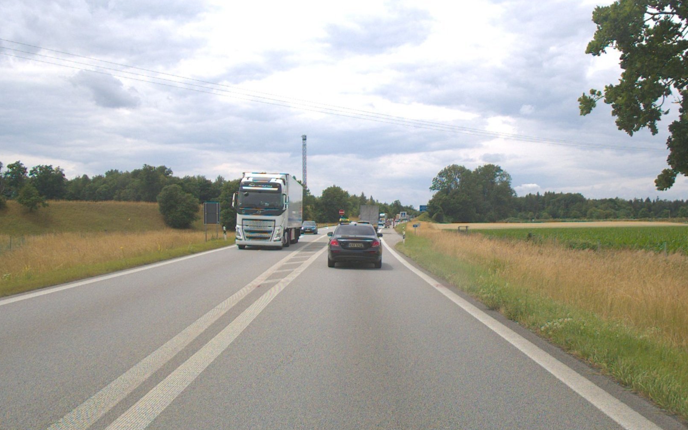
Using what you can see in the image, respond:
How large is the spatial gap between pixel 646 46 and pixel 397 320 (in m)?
5.03

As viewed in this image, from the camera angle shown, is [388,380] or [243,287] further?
[243,287]

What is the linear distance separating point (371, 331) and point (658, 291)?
20.0 ft

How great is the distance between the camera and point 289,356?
7.73 meters

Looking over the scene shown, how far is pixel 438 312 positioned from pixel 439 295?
2.87 m

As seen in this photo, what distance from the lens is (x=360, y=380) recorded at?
259 inches

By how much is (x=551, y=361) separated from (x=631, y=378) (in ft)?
3.69

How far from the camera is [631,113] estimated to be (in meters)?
9.35

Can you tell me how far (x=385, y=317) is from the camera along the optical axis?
10.9 meters

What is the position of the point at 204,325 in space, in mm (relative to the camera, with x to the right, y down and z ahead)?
(-2010, 1521, 10030)

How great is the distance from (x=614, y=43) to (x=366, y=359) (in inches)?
214

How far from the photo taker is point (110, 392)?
19.9 feet

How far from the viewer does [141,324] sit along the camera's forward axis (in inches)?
400

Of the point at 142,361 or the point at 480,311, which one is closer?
the point at 142,361

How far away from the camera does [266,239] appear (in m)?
37.4

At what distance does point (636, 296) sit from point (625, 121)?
167 inches

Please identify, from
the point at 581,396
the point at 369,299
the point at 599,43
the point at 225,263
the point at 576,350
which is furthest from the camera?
the point at 225,263

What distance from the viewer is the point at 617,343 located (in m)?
7.52

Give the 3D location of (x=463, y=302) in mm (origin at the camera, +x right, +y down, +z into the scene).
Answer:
(2232, 1573, 12928)

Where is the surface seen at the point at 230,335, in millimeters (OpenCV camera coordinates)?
(-1497, 1512, 9162)

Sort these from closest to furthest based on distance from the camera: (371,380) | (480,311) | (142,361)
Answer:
(371,380) < (142,361) < (480,311)

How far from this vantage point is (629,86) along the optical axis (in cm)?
943

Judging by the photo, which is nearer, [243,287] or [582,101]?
[582,101]
